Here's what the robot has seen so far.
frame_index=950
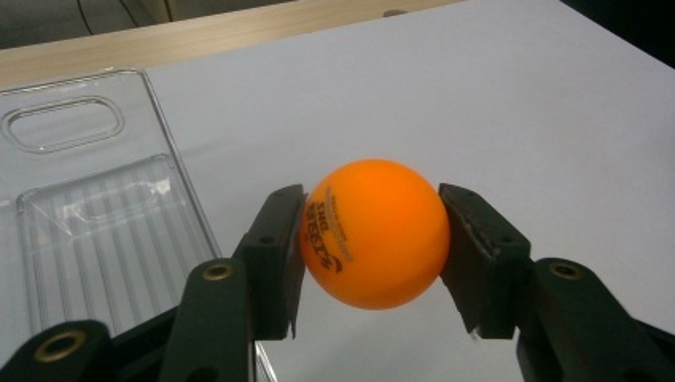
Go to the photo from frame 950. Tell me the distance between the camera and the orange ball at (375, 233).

6.8 centimeters

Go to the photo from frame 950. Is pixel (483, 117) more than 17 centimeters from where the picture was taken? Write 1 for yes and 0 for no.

1

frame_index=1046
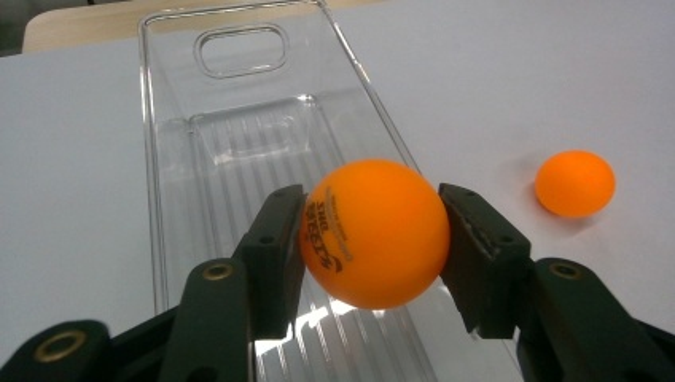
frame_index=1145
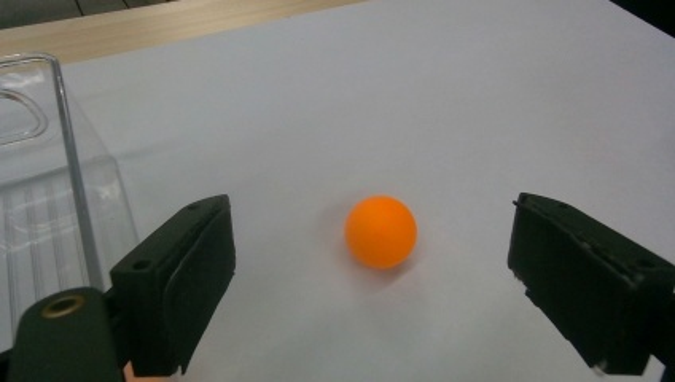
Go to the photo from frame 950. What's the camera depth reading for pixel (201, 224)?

22.5 centimeters

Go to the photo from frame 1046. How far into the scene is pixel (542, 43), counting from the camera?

31.2 centimeters

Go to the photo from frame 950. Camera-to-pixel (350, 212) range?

7.0 centimeters

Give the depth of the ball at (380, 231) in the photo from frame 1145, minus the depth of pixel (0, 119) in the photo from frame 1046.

-5.4 centimeters

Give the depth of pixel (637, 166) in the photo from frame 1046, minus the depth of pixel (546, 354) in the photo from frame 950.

17.8 centimeters

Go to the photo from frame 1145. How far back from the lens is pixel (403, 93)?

29.2 centimeters

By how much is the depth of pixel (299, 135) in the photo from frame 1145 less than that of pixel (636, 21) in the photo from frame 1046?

8.9 centimeters

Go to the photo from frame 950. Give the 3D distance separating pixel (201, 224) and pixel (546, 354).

20.6 centimeters

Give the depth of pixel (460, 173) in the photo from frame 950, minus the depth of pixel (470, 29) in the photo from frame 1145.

-7.8 centimeters

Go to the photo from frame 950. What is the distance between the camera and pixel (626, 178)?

30.7 centimeters

